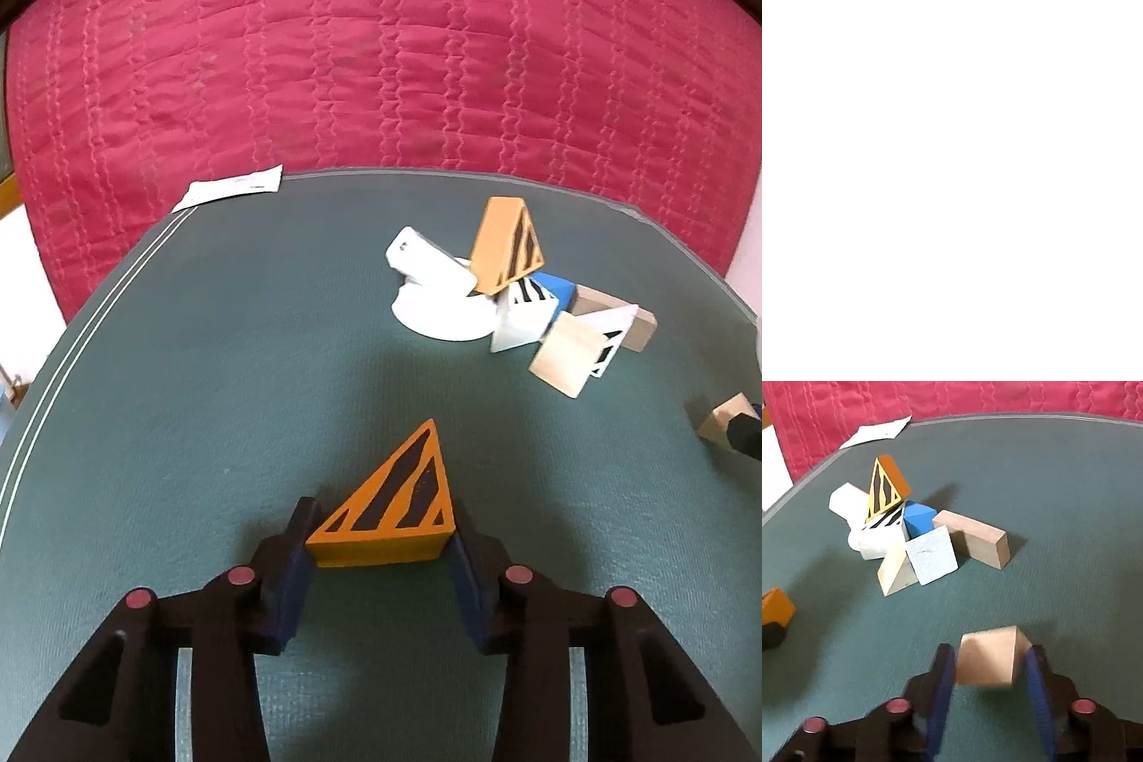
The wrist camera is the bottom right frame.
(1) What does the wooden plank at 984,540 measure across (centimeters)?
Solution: 2.3 cm or so.
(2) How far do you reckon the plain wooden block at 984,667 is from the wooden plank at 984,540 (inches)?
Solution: Approximately 3.8 in.
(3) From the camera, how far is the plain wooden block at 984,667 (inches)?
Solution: Roughly 4.8 in from the viewpoint.
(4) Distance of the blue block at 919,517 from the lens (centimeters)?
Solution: Roughly 21.8 cm from the viewpoint.
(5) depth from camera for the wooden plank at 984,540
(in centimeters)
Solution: 19.4 cm, roughly.
